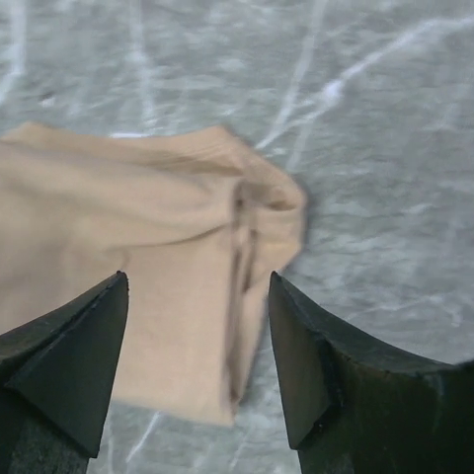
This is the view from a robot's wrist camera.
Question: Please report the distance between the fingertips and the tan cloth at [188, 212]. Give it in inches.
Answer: 4.5 inches

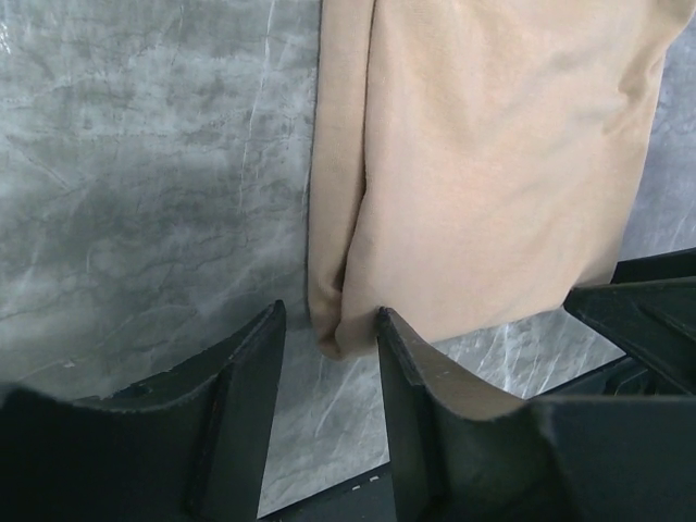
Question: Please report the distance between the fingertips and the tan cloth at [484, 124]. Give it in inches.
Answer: 3.8 inches

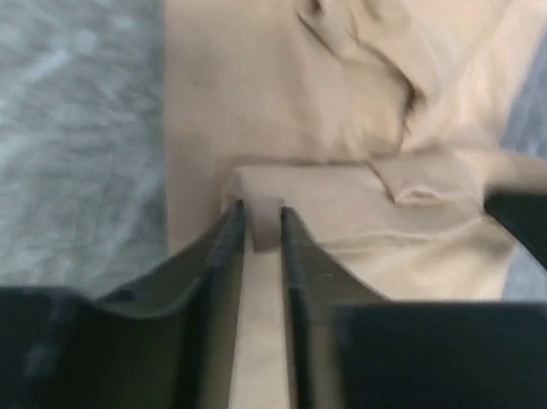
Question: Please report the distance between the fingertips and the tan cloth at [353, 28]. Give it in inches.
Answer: 3.9 inches

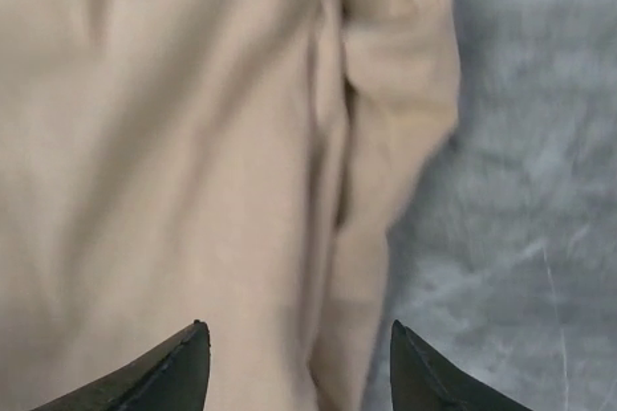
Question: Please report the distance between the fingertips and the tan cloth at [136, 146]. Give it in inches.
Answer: 4.1 inches

